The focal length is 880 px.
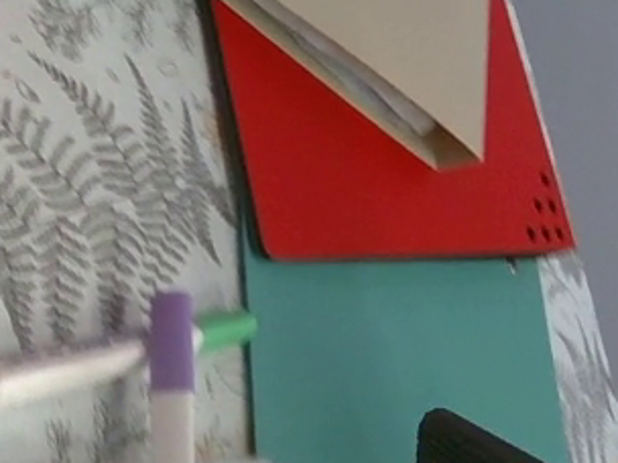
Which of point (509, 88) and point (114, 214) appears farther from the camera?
point (509, 88)

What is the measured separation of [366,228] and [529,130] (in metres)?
0.166

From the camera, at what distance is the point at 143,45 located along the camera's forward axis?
0.309 meters

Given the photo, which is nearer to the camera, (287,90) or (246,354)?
(246,354)

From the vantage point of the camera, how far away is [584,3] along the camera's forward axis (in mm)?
687

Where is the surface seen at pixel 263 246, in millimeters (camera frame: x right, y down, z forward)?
(-18, 6, 320)

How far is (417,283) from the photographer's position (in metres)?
0.407

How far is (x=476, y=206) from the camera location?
434mm

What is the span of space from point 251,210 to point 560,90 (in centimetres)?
43.5

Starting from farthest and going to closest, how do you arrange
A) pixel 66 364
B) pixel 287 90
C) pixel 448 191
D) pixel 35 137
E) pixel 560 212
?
pixel 560 212
pixel 448 191
pixel 287 90
pixel 35 137
pixel 66 364

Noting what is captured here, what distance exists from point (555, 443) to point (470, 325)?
3.36 inches

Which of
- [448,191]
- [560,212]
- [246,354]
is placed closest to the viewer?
[246,354]

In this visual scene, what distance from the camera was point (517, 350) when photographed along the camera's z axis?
46.5 centimetres

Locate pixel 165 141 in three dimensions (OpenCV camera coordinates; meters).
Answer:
(-0.051, -0.031, 0.305)

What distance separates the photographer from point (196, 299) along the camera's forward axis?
29.6cm

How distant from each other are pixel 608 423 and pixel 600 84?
249mm

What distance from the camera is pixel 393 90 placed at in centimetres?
37.6

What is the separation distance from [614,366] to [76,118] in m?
0.485

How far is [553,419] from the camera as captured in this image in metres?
0.473

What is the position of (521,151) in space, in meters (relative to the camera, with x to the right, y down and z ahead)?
(0.107, -0.040, 0.481)

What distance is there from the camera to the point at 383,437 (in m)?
0.361

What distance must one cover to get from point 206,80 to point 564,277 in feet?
1.114

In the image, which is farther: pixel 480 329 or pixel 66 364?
pixel 480 329
